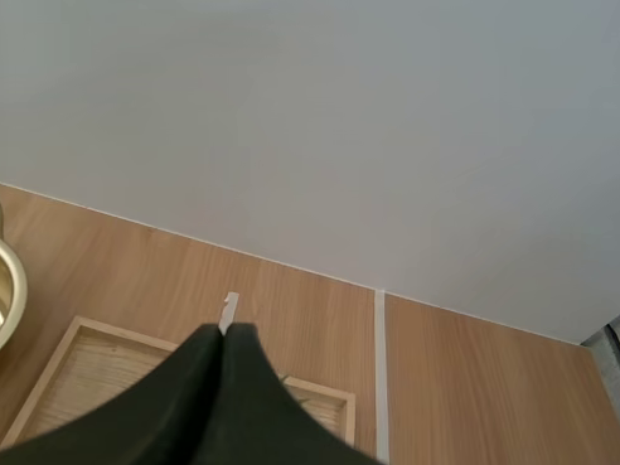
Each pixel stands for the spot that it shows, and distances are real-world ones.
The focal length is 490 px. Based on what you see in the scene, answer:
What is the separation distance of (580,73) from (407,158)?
0.146m

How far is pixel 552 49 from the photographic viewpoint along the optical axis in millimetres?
362

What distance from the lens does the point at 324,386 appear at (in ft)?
1.541

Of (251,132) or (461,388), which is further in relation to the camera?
(461,388)

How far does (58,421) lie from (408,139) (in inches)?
14.41

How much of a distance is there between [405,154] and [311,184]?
0.094m

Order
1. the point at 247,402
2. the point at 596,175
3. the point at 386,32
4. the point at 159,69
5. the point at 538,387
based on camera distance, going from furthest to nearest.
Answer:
the point at 538,387
the point at 596,175
the point at 159,69
the point at 386,32
the point at 247,402

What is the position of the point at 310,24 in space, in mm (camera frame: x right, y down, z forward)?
(0, -158, 364)

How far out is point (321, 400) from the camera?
44.4 centimetres

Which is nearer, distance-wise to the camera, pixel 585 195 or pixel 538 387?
pixel 585 195

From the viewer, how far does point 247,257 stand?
21.77 inches

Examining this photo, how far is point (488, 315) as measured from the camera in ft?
1.931

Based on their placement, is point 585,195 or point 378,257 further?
point 378,257

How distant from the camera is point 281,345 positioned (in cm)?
48.7

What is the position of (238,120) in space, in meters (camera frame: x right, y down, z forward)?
(-0.064, -0.101, 0.432)

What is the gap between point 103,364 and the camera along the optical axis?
0.411 metres

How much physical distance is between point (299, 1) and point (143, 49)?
13.8 cm

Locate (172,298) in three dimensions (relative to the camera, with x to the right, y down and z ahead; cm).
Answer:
(-14.0, 6.6, 48.8)

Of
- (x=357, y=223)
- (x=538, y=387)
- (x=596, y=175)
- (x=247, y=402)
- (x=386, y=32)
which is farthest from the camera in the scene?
(x=538, y=387)

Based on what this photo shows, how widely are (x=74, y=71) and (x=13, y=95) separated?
78mm

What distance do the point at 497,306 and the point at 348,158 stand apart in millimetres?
268

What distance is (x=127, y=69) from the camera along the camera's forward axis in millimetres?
407

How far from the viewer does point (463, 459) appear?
0.460m
